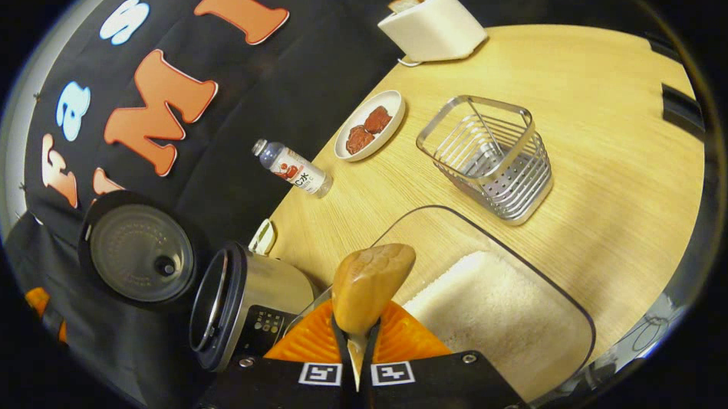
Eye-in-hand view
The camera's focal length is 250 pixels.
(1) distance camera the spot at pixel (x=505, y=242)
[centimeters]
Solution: 20.9cm.
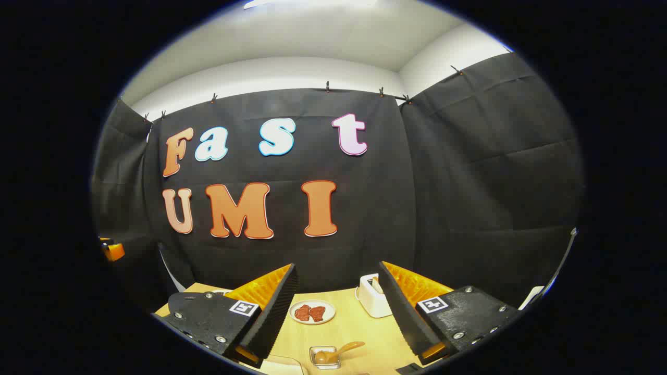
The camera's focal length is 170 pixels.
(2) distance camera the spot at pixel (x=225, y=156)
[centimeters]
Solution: 72.5cm.
